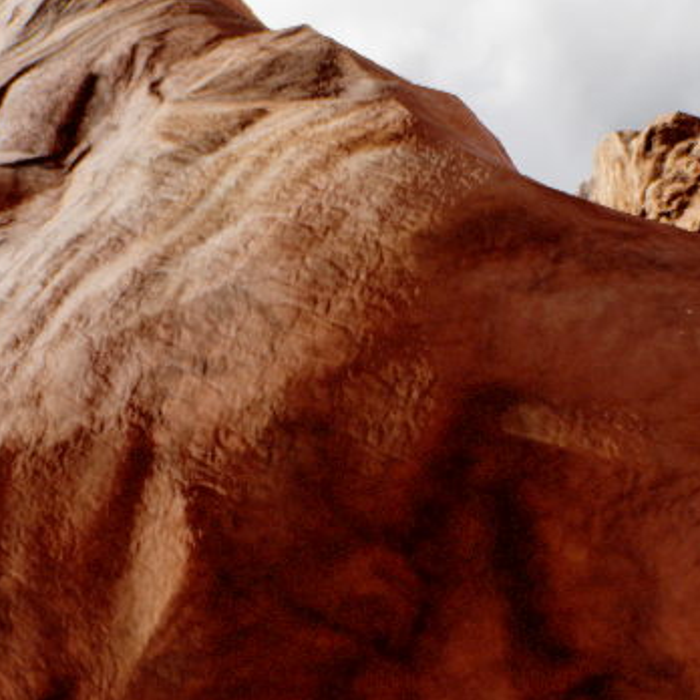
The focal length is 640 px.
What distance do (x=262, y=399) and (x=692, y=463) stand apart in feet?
7.61

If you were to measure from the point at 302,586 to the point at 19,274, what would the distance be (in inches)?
172

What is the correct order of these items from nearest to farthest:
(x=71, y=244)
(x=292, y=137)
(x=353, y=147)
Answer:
(x=353, y=147) < (x=292, y=137) < (x=71, y=244)

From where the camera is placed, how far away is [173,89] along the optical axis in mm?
9409

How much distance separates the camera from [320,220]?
4.32 metres

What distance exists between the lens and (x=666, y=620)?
2.98 m

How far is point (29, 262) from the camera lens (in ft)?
20.5

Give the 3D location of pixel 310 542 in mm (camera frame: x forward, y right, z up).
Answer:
(3480, -219, -1085)

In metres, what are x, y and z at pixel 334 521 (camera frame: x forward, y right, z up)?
(3.46, -0.08, -0.96)

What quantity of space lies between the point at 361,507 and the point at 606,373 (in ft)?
4.88

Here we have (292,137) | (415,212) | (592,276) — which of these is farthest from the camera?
(292,137)

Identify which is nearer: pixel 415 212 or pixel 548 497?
pixel 548 497

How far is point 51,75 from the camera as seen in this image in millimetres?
11208

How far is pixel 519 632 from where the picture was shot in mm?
3120

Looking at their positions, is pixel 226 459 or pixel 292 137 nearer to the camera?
pixel 226 459

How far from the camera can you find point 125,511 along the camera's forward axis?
4071 millimetres

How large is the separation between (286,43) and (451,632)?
792cm

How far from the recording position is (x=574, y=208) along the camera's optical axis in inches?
176

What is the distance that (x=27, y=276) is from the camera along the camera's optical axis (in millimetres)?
6009

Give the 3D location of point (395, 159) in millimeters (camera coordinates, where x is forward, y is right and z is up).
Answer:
(4691, 316, 1249)

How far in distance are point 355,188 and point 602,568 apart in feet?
9.25

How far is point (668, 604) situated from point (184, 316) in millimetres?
3282

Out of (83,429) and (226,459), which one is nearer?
(226,459)
